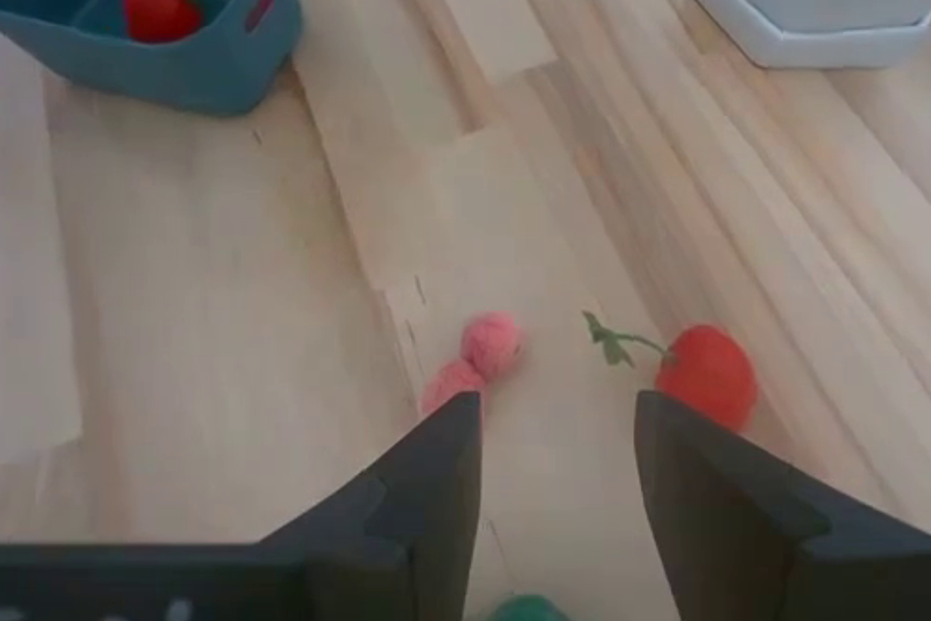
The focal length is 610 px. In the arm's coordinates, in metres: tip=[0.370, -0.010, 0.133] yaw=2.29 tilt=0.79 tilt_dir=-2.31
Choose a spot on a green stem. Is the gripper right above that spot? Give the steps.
Green stem: pixel (615, 346)
Spot straight below the gripper: (576, 502)
Error right in the picture ≈ 0.020 m
Error up in the picture ≈ 0.064 m
Picture right, in the arm's axes = (cos(yaw), sin(yaw)) = (cos(2.29), sin(2.29)) = (-0.659, 0.752)
Picture up, in the arm's axes = (-sin(yaw), cos(yaw)) = (-0.752, -0.659)
Move = error right × picture right + error up × picture up = 0.020 × (-0.659, 0.752) + 0.064 × (-0.752, -0.659) = (-0.061, -0.027) m
Goal = tip + move = (0.370, -0.010) + (-0.061, -0.027) = (0.309, -0.037) m
Distance to move = √((-0.061)² + (-0.027)²) = 0.067 m
Lined up (within 0.02 m)? 0.067 ≥ 0.02, so no
